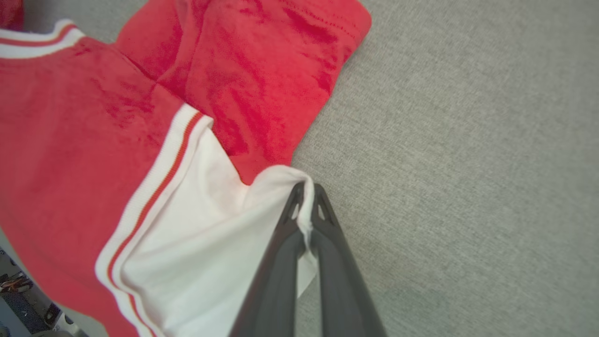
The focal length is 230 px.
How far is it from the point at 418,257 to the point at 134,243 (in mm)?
153

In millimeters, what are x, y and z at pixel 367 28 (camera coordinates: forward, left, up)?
(126, -38, 78)

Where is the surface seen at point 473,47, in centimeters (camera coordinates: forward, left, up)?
(14.2, -11.2, 7.7)

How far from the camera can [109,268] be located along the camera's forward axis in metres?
0.113

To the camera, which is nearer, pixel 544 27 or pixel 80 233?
pixel 80 233

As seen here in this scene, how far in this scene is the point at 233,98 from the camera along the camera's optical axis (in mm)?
128

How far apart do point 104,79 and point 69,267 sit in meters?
0.103

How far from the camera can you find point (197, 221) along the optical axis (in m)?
0.119

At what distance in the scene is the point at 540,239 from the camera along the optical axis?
0.418 feet

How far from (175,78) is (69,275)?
0.413 ft

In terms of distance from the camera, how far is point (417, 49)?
0.469ft

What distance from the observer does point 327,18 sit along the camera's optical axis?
120 mm

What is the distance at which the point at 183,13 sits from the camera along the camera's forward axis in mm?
125

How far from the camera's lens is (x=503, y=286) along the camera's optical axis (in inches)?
4.98

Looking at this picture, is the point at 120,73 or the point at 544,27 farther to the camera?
the point at 544,27

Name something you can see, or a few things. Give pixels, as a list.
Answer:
- white sleeve [219,234]

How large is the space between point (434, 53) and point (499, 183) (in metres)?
0.088
